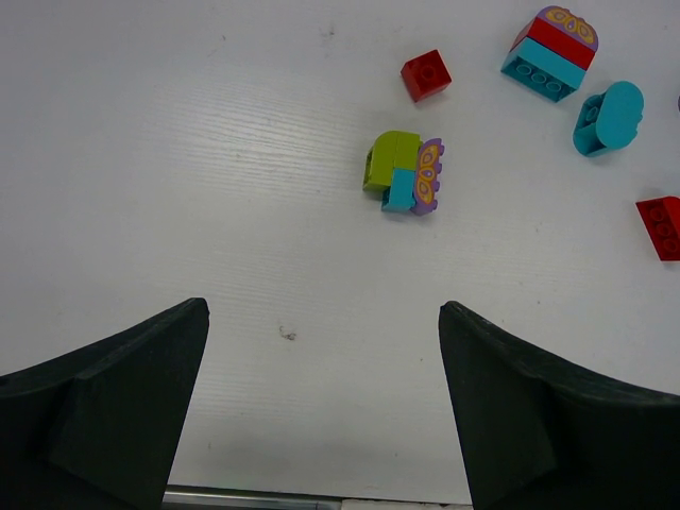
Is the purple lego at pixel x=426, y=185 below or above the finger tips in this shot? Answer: above
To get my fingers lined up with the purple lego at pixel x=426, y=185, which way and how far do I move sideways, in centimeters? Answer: 8.0cm to the right
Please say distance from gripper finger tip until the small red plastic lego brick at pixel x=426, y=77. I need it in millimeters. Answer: 288mm
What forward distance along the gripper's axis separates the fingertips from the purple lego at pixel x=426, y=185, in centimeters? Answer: 18.7cm
